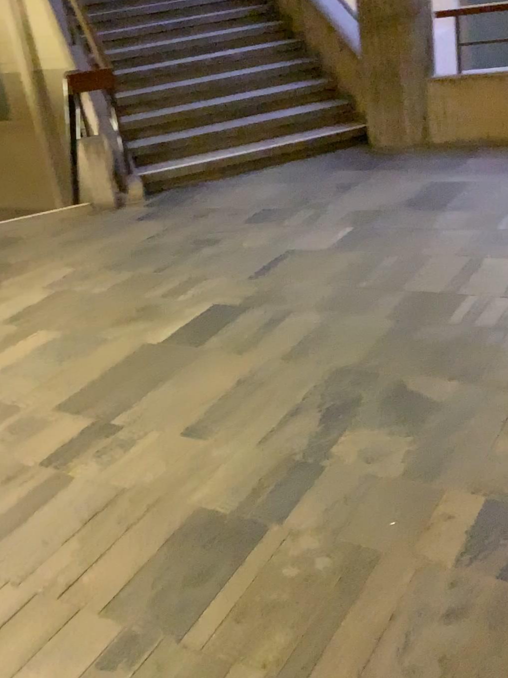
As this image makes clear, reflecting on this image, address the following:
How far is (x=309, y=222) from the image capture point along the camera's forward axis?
15.4 ft

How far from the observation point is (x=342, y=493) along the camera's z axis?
2308mm

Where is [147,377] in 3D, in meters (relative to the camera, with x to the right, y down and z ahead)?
(-0.42, 0.15, 3.20)

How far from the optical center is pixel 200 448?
266cm

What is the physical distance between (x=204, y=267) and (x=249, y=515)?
2.21 meters

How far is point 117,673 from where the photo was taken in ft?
5.98

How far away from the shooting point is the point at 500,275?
11.8 ft

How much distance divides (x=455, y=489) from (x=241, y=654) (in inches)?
31.1

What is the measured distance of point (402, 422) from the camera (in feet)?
8.55

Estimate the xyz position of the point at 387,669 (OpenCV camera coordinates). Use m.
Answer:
(0.29, 0.71, 1.71)

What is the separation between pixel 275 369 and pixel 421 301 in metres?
0.80

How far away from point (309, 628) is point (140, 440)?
1098 mm

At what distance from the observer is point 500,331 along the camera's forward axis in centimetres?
309

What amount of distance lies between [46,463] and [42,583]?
632 millimetres

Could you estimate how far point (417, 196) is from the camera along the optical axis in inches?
192

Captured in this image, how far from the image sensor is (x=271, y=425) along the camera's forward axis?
2.71m

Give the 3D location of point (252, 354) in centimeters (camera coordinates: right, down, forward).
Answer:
(0, 6, 324)
